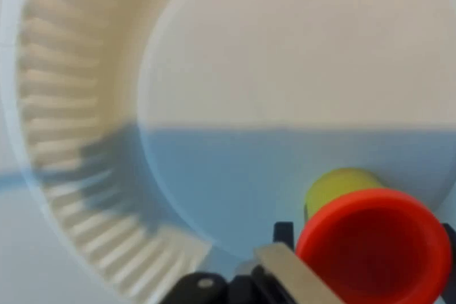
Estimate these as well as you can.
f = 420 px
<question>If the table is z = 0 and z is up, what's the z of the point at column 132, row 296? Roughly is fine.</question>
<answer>2 centimetres.</answer>
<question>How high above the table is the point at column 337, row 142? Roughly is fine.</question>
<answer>0 centimetres.</answer>
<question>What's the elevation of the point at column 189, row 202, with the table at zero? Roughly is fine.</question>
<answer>0 centimetres.</answer>
